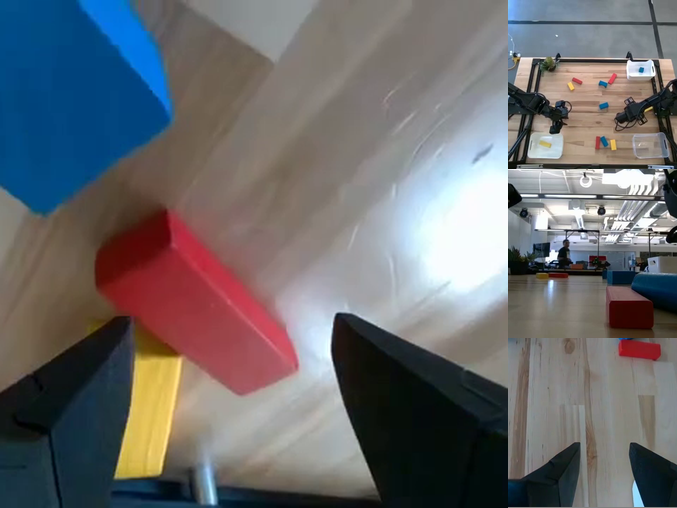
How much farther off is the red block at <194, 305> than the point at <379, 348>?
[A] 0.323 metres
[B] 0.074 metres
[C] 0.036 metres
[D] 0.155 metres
C
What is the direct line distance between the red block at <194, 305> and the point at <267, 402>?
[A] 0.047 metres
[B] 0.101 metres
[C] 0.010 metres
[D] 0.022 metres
B
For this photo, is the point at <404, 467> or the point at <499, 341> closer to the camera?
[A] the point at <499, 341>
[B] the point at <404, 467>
B
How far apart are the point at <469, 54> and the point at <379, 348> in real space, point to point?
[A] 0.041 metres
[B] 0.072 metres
B
